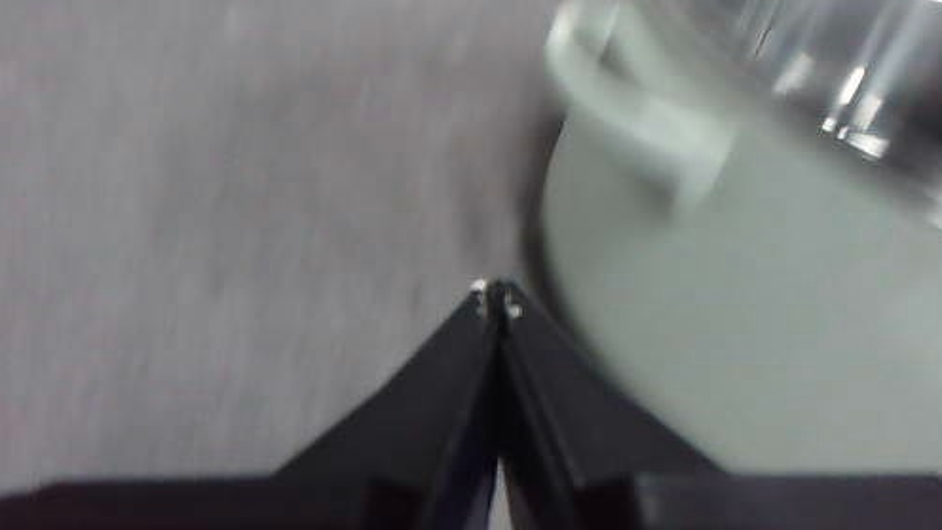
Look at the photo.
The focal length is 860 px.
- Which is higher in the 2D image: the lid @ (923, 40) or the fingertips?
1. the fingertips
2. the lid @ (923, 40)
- 2
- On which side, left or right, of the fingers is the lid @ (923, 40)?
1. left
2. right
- 2
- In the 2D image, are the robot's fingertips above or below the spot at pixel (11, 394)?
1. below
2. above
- 2
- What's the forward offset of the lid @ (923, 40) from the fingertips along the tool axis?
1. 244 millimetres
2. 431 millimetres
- 1
